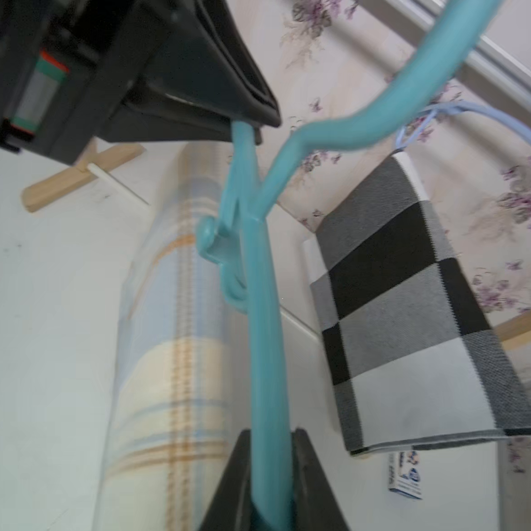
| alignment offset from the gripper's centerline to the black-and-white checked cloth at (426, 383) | 0.158 m to the right, 0.143 m down |
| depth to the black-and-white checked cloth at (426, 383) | 0.308 m |
